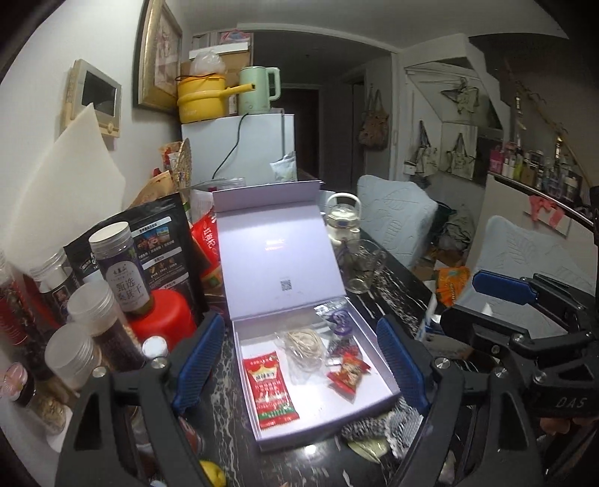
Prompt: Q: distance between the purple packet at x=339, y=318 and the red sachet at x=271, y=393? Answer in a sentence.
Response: Between the purple packet at x=339, y=318 and the red sachet at x=271, y=393, the distance is 17.6 centimetres.

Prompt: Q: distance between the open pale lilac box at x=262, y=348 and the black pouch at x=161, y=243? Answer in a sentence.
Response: Between the open pale lilac box at x=262, y=348 and the black pouch at x=161, y=243, the distance is 25.4 centimetres.

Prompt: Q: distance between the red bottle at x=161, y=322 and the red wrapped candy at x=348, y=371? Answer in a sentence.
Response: Between the red bottle at x=161, y=322 and the red wrapped candy at x=348, y=371, the distance is 27.5 centimetres.

